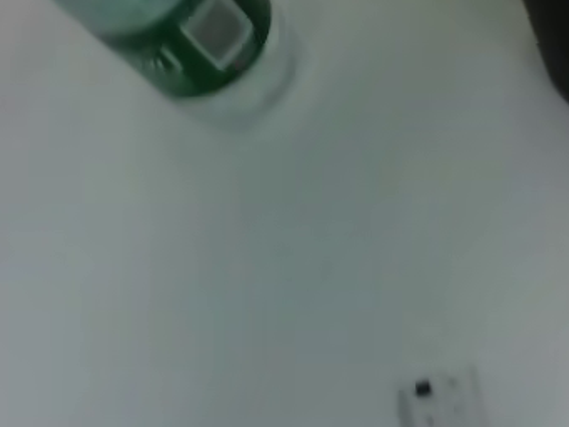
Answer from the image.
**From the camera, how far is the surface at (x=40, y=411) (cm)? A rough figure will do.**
40 cm

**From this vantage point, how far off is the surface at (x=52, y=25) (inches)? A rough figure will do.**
19 in

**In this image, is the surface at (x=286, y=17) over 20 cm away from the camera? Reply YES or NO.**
YES

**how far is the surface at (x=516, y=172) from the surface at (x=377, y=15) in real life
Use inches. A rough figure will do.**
4 in

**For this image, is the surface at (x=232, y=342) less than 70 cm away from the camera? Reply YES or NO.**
YES

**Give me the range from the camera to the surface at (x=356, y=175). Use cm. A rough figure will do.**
39 cm

